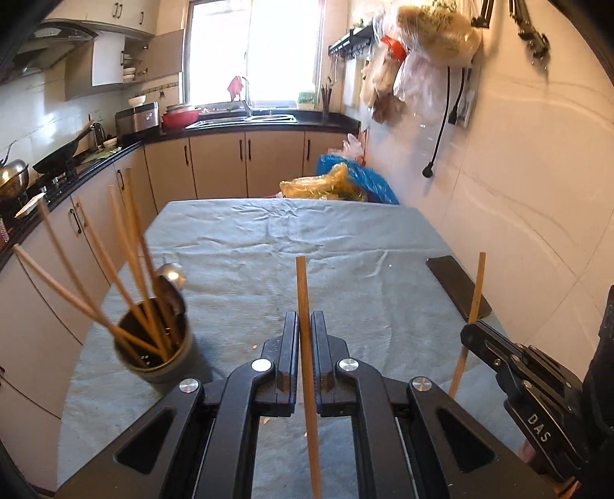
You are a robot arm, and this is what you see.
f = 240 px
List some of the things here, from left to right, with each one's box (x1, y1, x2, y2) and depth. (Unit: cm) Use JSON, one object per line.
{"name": "metal ladle", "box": [156, 263, 187, 290], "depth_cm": 21.2}
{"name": "red bowl", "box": [162, 110, 200, 130], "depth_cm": 133.1}
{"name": "metal pot", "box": [166, 104, 200, 115], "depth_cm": 130.1}
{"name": "metal sink", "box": [245, 114, 297, 123], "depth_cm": 145.1}
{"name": "yellow plastic bag", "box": [280, 163, 367, 201], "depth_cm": 92.2}
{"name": "blue plastic bag", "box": [317, 154, 400, 205], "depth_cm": 93.8}
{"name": "white plastic bag", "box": [328, 134, 364, 164], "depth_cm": 118.5}
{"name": "white plastic bag", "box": [394, 51, 447, 124], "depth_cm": 52.5}
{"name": "black smartphone", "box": [426, 255, 492, 321], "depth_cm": 38.3}

